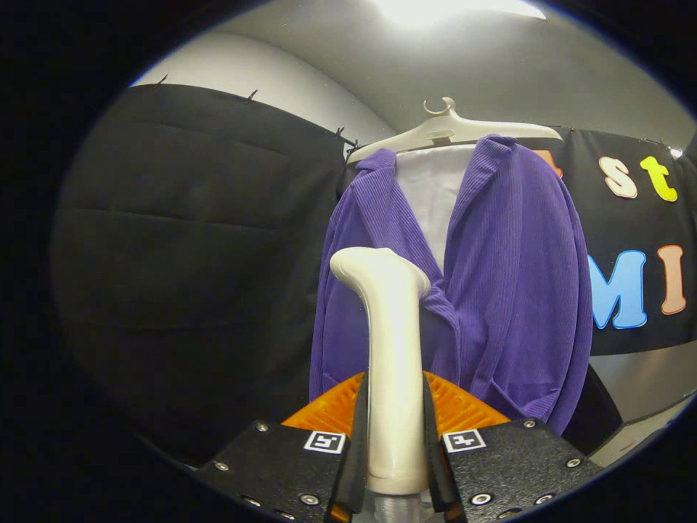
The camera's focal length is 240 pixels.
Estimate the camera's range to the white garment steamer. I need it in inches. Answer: approximately 4.6 inches
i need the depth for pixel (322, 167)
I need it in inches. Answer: approximately 42.0 inches
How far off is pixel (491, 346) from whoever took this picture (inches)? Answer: approximately 7.1 inches
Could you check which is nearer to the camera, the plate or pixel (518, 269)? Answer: I can't find the plate in this picture.
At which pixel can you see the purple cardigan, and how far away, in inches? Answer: (502, 290), 7.5 inches
